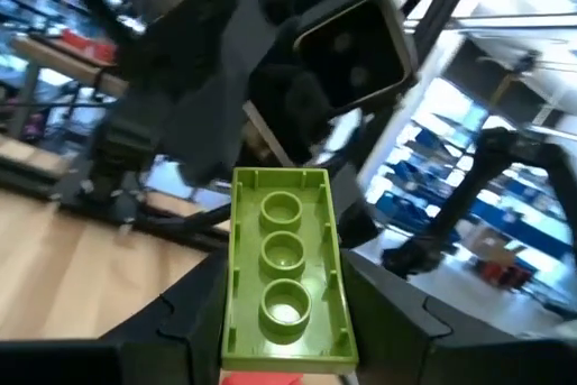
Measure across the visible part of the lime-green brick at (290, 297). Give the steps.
Physical size ~ 6.2 cm
Opposite edges: (289, 372), (294, 169)
Apparent size = sqrt((294 - 289)**2 + (372 - 169)**2) = 203 px
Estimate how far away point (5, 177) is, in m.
0.518
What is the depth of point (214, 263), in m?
0.094
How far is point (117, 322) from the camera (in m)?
0.394
